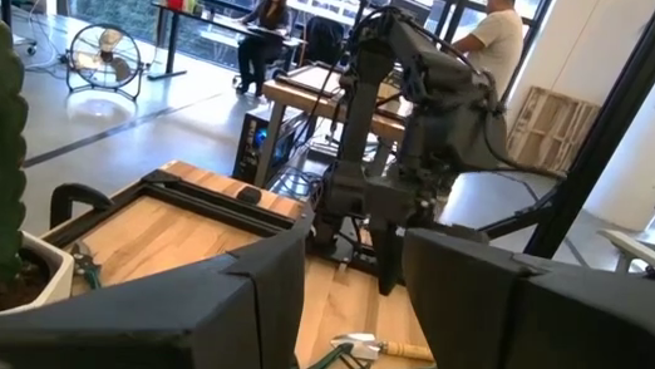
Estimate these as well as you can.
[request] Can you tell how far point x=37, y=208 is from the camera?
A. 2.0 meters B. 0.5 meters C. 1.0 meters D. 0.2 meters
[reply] A
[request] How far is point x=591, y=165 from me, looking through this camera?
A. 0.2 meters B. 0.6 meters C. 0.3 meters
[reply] B
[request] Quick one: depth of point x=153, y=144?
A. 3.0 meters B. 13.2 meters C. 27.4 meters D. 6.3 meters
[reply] A
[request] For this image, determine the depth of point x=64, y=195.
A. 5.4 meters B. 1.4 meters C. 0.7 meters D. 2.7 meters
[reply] C
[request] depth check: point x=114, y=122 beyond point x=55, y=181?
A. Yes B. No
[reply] A
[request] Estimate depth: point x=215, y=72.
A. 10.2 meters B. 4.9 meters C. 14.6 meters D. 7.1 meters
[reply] B
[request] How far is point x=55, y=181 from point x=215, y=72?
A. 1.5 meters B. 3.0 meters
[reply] B
